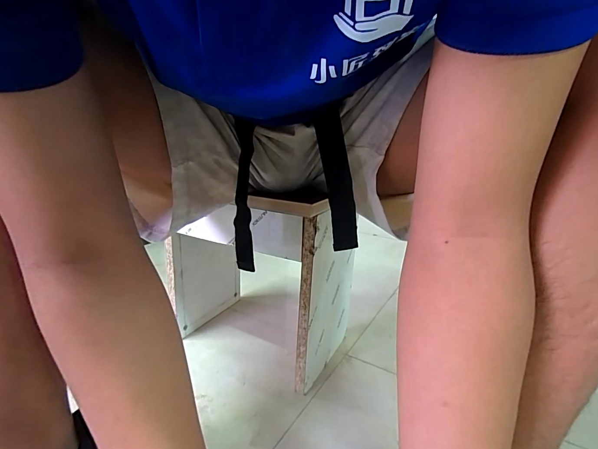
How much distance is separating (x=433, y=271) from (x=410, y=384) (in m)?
0.084

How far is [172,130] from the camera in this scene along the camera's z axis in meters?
0.375

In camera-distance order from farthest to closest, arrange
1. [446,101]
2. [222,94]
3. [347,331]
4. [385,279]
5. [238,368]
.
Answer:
1. [385,279]
2. [347,331]
3. [238,368]
4. [222,94]
5. [446,101]

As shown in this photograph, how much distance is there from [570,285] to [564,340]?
1.64 inches

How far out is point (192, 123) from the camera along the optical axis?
389 millimetres

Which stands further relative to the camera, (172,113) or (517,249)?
(172,113)

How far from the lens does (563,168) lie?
0.801 ft

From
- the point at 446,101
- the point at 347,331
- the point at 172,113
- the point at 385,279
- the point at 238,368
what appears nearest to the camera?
the point at 446,101

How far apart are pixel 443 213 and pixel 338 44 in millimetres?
134

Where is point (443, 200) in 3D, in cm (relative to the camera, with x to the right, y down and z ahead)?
(10.2, -1.7, 24.0)

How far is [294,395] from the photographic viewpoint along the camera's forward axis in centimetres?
55.3

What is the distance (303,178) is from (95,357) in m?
0.329

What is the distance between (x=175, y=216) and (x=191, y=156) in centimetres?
7.8

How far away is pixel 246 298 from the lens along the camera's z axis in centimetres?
85.0

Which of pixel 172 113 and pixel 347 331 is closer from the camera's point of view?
pixel 172 113

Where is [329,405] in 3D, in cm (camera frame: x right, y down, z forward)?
(4.9, 28.7, 54.2)

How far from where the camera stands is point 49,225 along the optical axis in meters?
0.224

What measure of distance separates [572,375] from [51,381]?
435mm

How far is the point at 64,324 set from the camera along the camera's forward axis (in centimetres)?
23.8

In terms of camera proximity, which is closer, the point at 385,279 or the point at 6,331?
the point at 6,331

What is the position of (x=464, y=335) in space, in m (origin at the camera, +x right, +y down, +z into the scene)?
(0.112, 0.075, 0.231)

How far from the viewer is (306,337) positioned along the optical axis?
0.523 m

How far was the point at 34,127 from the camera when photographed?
0.198m
